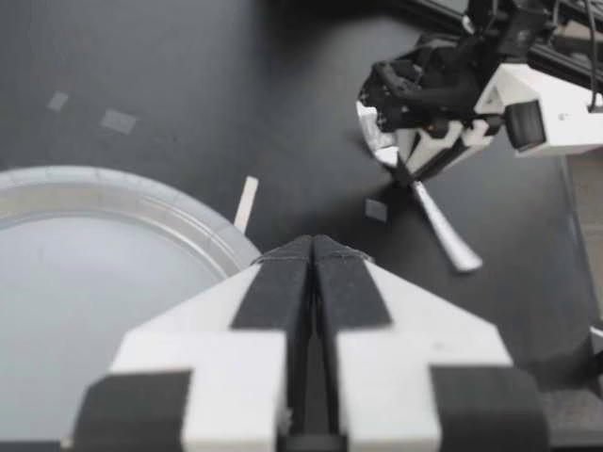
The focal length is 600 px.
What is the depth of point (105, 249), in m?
0.335
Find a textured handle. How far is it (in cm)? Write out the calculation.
Pixel: (465, 261)
Opposite edges: (414, 194), (474, 271)
Apparent span = sqrt((474 - 414)^2 + (271 - 194)^2) = 98 px
Actual span: about 7.0 cm
Depth = focal length * actual span / apparent span = 600 * 7.0 / 98 = 42.9 cm
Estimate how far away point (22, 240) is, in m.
0.323
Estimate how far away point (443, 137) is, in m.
0.369
